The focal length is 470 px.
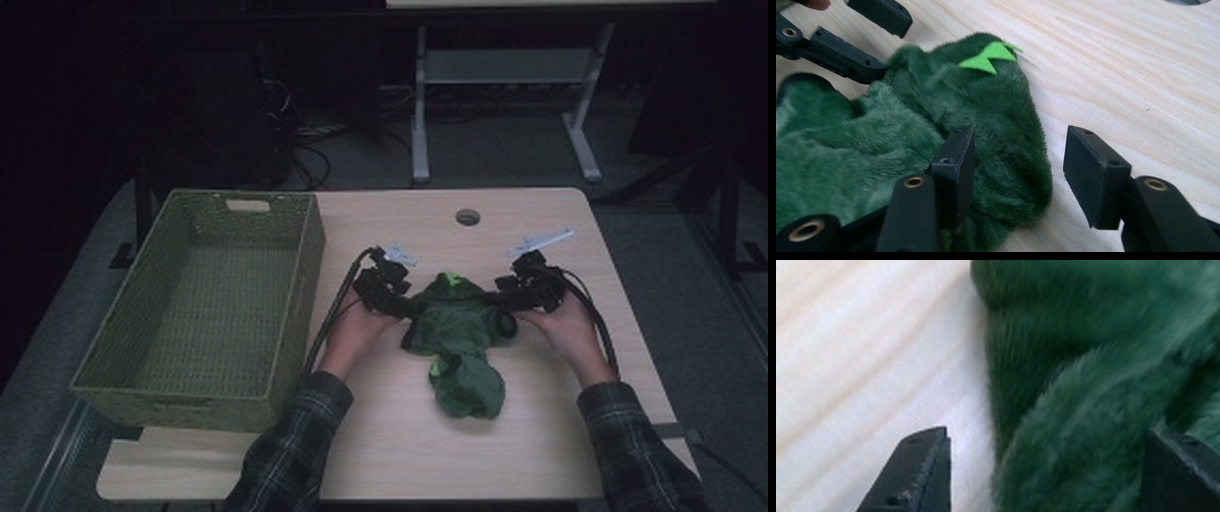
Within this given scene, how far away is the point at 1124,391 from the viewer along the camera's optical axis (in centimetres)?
11.7

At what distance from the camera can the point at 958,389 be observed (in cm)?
14.5

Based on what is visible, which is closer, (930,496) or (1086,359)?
(930,496)

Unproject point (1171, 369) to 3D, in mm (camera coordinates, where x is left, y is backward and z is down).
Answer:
(-45, -120, -4)

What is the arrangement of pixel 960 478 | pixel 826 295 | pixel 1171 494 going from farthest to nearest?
pixel 826 295, pixel 960 478, pixel 1171 494

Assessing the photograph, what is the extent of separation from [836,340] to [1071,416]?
82 millimetres

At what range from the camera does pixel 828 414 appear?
0.453 feet

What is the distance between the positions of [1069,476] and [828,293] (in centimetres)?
10.4

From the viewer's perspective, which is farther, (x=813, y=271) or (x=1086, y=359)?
(x=813, y=271)

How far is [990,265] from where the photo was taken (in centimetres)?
13.5

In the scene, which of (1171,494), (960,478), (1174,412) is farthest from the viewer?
(960,478)

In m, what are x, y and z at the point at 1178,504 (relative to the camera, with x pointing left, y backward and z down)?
(-0.032, -0.081, 0.021)

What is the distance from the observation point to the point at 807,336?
153 millimetres

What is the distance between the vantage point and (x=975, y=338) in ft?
0.510

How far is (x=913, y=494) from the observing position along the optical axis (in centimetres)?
7.4

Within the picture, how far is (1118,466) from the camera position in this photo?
10.4 centimetres

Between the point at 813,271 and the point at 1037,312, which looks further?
the point at 813,271

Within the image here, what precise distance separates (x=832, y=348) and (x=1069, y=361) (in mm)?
76

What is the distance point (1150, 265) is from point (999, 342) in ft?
0.146

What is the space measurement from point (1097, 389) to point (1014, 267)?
0.041 metres

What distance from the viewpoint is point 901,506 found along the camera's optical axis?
7.1 centimetres

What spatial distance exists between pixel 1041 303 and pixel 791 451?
8.1 cm

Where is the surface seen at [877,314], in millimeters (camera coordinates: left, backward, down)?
(40, -159, -23)
